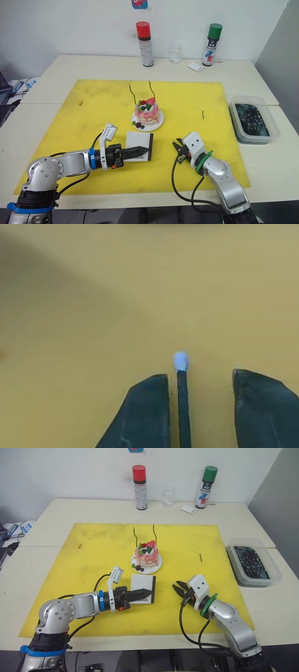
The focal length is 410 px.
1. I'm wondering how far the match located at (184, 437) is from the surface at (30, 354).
5.0 cm
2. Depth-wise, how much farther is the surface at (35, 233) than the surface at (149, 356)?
4.2 cm
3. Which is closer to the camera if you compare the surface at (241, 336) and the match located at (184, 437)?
the match located at (184, 437)
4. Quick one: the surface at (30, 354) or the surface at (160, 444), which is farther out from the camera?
the surface at (30, 354)
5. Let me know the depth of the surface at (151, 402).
8.6 cm
